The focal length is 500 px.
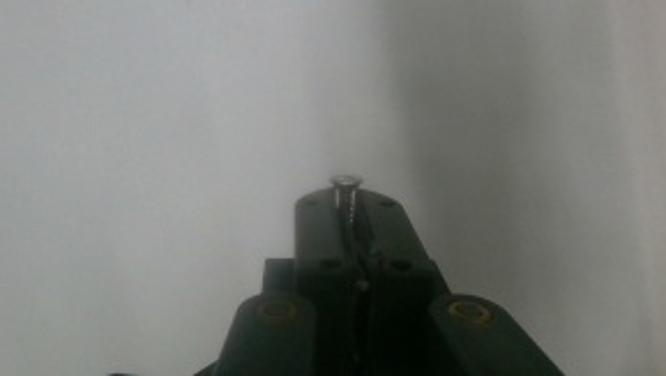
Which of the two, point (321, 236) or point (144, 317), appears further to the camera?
point (144, 317)

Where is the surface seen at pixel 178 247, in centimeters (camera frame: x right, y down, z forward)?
(-5.4, 2.1, 17.2)

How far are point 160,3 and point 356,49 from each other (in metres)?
0.069

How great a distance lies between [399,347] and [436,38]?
0.132 m

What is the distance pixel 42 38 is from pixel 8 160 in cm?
4.3

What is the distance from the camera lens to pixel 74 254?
6.56 inches

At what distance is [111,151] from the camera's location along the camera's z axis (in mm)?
167

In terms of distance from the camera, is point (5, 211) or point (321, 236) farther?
point (5, 211)

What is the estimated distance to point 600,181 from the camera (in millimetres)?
194

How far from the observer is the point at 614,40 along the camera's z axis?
7.54 inches

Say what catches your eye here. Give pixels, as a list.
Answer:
- small metal screw [344,181]

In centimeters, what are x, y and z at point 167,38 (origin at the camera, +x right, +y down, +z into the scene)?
(-5.7, -5.1, 16.9)

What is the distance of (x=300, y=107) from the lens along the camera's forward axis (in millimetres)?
176

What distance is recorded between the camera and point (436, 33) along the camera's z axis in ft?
0.597

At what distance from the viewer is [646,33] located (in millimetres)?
193

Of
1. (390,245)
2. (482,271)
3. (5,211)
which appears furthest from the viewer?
(482,271)

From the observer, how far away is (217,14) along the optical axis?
0.171m

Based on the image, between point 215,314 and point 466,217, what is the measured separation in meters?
0.098
